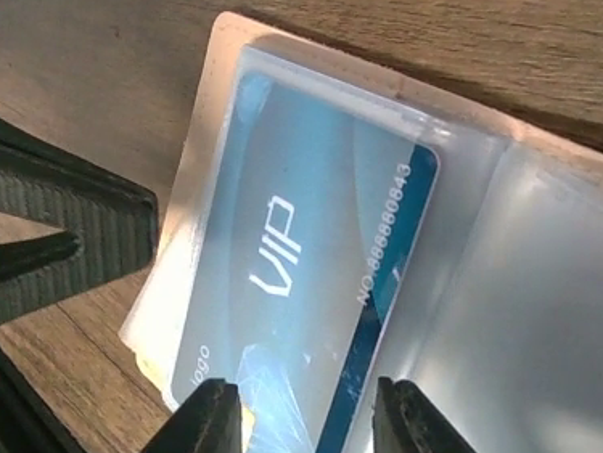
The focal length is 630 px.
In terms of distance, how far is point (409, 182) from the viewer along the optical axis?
10.6cm

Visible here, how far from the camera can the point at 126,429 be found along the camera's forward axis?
0.207 m

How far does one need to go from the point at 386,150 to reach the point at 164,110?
0.090 metres

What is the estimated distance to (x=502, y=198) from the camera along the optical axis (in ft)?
0.315

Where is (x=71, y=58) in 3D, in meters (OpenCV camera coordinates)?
(-0.081, -0.059, 0.217)

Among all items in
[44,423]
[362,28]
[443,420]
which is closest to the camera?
[443,420]

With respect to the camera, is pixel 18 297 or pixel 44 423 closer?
pixel 18 297

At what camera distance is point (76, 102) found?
0.216 m

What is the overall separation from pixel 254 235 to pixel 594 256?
71 millimetres

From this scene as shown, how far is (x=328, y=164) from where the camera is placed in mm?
118

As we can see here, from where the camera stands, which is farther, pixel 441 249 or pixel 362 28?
pixel 362 28

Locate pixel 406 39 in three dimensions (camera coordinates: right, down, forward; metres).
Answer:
(0.020, -0.036, 0.119)

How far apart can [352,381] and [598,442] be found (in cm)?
4.4

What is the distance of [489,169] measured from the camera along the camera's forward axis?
0.097 metres

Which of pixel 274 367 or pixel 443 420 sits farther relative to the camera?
pixel 274 367

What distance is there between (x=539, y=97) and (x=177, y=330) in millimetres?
104

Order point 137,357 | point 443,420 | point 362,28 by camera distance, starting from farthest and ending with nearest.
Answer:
point 137,357 > point 362,28 > point 443,420

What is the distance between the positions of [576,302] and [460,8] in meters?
0.055

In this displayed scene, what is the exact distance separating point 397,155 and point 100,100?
0.131m

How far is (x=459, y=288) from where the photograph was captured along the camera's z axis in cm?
10.2

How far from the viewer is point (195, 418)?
79 mm

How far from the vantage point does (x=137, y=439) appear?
202mm

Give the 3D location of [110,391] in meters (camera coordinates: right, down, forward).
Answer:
(-0.064, 0.055, 0.212)
